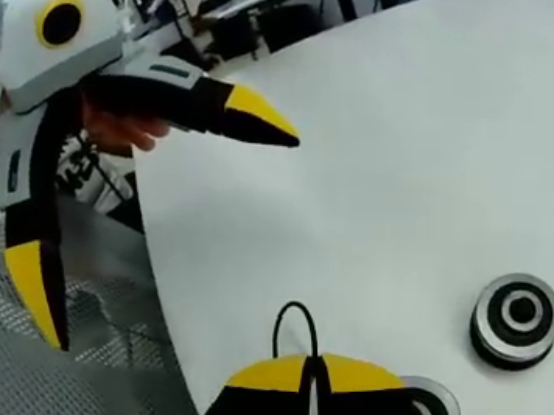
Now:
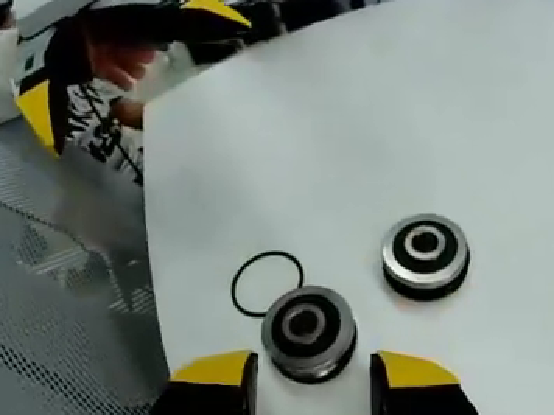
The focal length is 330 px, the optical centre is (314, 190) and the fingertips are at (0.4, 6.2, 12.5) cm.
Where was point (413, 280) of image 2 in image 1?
[509, 353]
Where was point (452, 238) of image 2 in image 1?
[547, 303]
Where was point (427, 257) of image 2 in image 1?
[525, 328]
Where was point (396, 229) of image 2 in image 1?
[487, 294]
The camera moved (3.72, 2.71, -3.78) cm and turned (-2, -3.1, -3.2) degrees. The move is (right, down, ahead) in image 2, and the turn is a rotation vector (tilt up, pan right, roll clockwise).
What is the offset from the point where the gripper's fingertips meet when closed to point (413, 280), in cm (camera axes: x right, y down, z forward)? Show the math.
In image 1: (509, 353)
Lens distortion: too large to triangulate
Depth by eye ≈ 13.8 cm
Right of the camera ≈ 4.4 cm
Down from the camera ≈ 4.0 cm
From the fingertips = (right, down, depth) - fingertips = (4.4, 4.0, 13.8) - (0.4, 6.2, 12.5) = (4.0, -2.2, 1.3) cm
Between the fingers? no
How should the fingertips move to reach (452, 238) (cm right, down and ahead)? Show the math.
In image 1: (547, 303)
Lens distortion: too large to triangulate
Depth by eye ≈ 14.6 cm
Right of the camera ≈ 6.5 cm
Down from the camera ≈ 2.3 cm
From the fingertips = (right, down, depth) - fingertips = (6.5, 2.3, 14.6) - (0.4, 6.2, 12.5) = (6.1, -3.9, 2.1) cm
Between the fingers? no
